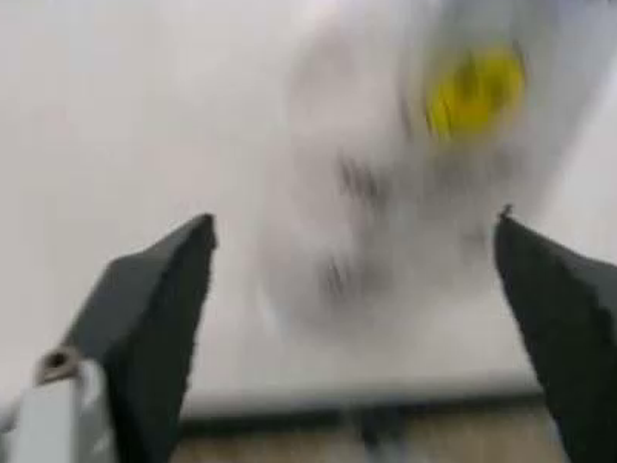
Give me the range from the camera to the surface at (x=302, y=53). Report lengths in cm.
36.1 cm.
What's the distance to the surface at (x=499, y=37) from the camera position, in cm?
37.2 cm.
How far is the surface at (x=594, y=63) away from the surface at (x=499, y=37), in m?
0.129 m.
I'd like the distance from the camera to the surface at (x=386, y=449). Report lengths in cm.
61.9 cm.
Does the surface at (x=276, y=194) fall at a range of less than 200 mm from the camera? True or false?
False.
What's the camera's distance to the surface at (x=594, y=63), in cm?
43.9 cm.
